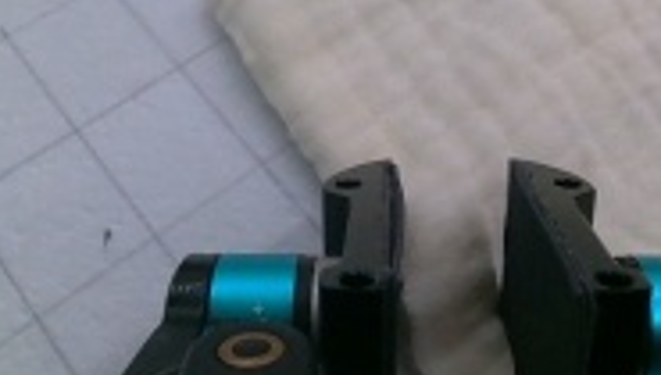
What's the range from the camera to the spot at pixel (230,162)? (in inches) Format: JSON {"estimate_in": 4.8}
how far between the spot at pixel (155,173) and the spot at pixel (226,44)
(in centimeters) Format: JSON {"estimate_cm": 2.6}
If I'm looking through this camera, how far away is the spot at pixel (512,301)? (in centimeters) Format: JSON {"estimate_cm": 8.9}
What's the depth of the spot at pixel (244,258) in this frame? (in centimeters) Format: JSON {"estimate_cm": 8.5}
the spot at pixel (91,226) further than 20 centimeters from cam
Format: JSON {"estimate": false}
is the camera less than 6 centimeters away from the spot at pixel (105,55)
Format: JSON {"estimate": false}
